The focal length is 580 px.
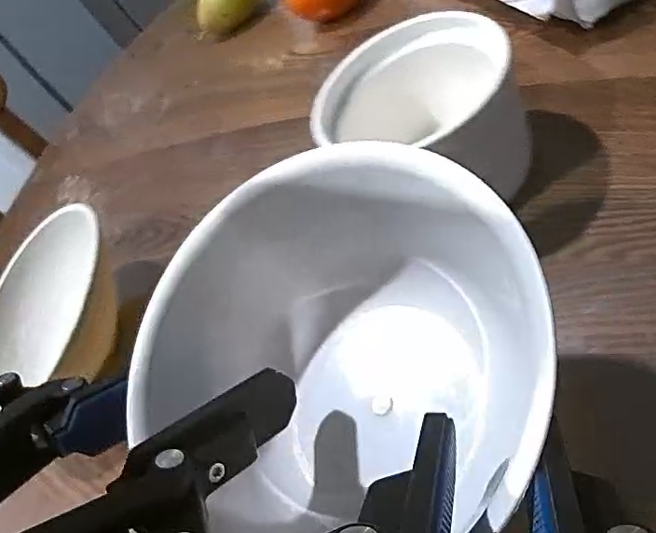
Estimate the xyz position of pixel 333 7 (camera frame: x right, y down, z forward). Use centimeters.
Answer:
(-0.5, -18.6, 38.9)

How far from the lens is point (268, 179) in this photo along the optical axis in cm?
15.9

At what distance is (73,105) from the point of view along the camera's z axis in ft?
4.998

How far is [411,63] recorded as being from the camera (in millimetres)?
243

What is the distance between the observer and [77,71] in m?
1.374

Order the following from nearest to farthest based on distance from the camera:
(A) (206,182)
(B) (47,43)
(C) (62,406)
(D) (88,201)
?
(C) (62,406) < (A) (206,182) < (D) (88,201) < (B) (47,43)

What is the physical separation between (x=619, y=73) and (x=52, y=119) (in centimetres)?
175.2

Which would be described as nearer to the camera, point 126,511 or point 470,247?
point 126,511

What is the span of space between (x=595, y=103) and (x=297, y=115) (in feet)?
0.621

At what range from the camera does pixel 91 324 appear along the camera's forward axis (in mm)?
290

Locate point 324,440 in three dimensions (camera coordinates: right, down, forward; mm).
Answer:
(-2, 51, 167)

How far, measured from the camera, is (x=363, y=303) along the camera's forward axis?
6.86 inches

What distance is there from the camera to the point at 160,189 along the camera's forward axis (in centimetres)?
41.1

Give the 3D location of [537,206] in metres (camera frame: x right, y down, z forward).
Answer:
(0.087, -0.026, 0.228)

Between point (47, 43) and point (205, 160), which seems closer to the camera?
point (205, 160)

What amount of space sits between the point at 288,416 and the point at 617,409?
0.107 metres

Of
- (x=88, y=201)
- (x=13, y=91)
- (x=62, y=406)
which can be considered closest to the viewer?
(x=62, y=406)

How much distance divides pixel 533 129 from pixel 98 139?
45.6 cm

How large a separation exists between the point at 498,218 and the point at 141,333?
0.346ft

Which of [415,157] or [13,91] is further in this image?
[13,91]

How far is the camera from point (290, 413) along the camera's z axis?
15.9 centimetres

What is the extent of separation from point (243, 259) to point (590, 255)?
0.423 ft

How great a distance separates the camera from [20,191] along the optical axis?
0.635m
